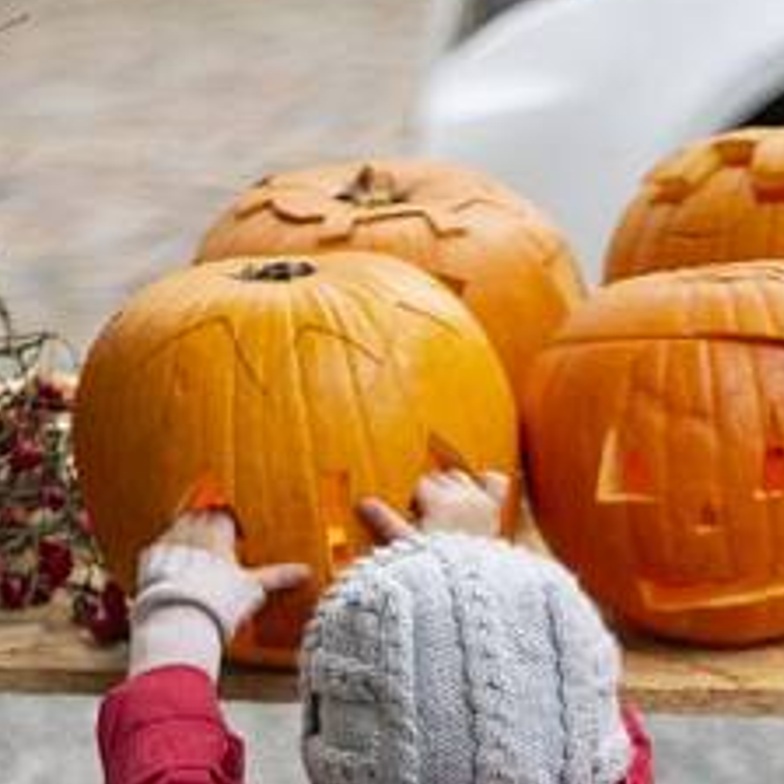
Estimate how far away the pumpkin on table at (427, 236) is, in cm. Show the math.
Edges: (248, 185), (565, 318)
Physical size: about 30.6 cm
Size in the image = sqrt((565 - 248)^2 + (318 - 185)^2) = 344 px
Focal length: about 3530 px
Depth = focal length * physical size / size in the image = 3530 * 30.6 / 344 = 314.0 cm
